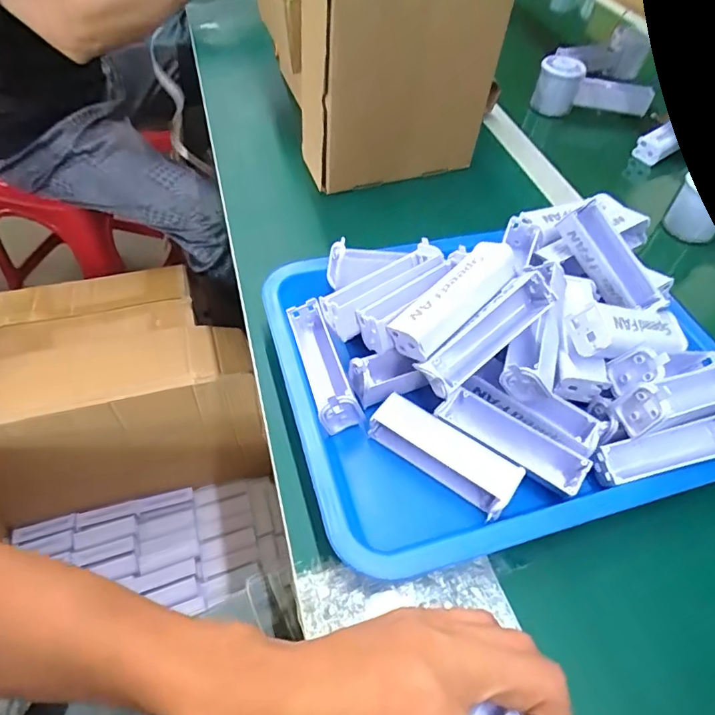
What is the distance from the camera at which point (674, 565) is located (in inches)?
12.62

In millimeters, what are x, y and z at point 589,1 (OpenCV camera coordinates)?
(565, -864, 1252)

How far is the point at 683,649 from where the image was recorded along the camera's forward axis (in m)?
0.302

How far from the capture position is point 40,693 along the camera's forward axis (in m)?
0.283

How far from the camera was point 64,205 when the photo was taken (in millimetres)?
1048

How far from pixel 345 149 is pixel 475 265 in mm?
237

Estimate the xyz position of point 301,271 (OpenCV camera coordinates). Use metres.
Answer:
(-0.047, -0.071, 0.429)

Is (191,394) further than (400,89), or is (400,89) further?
(191,394)

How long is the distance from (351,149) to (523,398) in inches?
12.68

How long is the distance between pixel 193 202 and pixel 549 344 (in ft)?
2.414

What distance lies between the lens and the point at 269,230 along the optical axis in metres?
0.548

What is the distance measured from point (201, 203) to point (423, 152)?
0.481 meters

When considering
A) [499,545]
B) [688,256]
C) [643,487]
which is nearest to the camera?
[499,545]

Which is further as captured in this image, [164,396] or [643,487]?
[164,396]

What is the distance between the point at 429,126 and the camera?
21.83 inches

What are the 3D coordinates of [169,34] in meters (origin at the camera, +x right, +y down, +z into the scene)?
(-0.542, -0.933, 1.488)

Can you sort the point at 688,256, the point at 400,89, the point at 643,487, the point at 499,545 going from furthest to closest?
1. the point at 688,256
2. the point at 400,89
3. the point at 643,487
4. the point at 499,545

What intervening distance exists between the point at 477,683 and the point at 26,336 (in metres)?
0.945

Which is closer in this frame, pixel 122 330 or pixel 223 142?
pixel 223 142

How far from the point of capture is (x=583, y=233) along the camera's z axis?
0.406 meters

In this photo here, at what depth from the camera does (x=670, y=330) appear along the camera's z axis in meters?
0.382

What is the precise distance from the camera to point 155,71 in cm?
115.5

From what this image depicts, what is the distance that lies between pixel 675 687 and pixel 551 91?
0.711 m
